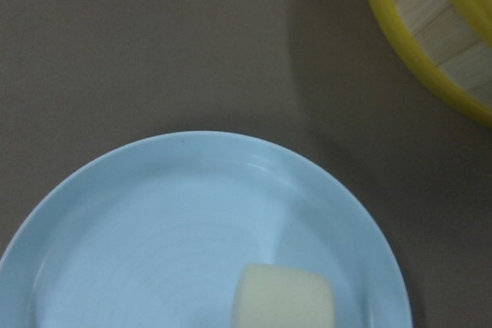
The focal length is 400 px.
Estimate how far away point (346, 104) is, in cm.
20.3
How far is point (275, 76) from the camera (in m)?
0.203
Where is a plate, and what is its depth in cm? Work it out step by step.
Location: (119, 271)
Edges: (7, 248), (389, 248)
Apparent span = 389 − 7 = 382 px
Actual span ≈ 16.5 cm
Distance from the camera = focal length × actual span / apparent span = 400 × 16.5 / 382 = 17.3 cm
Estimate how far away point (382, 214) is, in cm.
20.0
